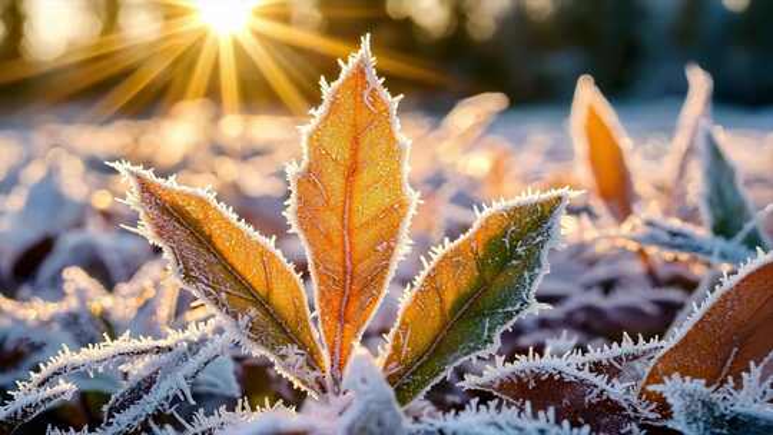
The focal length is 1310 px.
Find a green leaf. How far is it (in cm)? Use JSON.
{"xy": [473, 292], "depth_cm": 22.9}
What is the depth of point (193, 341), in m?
0.24
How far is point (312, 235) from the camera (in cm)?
23.1
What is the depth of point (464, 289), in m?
0.23
